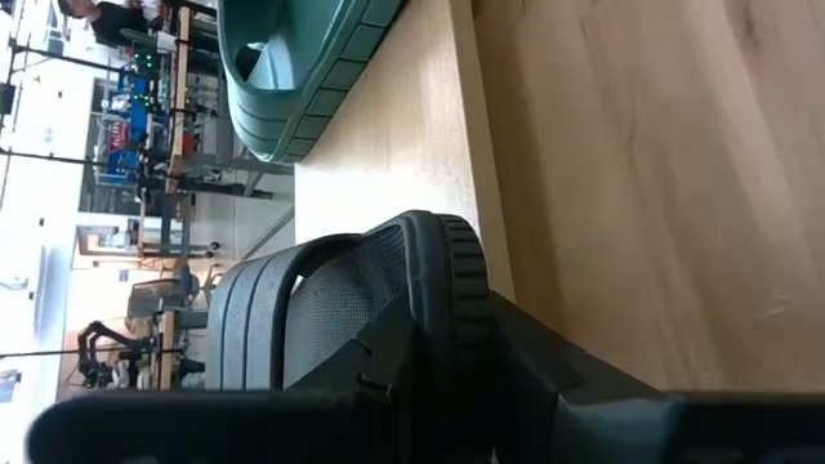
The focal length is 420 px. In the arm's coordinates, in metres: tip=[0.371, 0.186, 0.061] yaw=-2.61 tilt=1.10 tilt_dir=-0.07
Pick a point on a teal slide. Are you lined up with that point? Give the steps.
Teal slide: pixel (285, 71)
Spot straight below the gripper: (631, 308)
Error right in the picture ≈ -0.198 m
Error up in the picture ≈ 0.173 m
Picture right, in the arm's axes = (cos(yaw), sin(yaw)) = (cos(-2.61), sin(-2.61)) = (-0.862, -0.507)
Picture up, in the arm's axes = (-sin(yaw), cos(yaw)) = (0.507, -0.862)
Move = error right × picture right + error up × picture up = -0.198 × (-0.862, -0.507) + 0.173 × (0.507, -0.862) = (0.258, -0.049) m
Target = tip + move = (0.371, 0.186) + (0.258, -0.049) = (0.629, 0.137) m
Length of the move = √(0.258² + (-0.049)²) = 0.263 m
Lined up (within 0.02 m)? 0.263 ≥ 0.02, so no
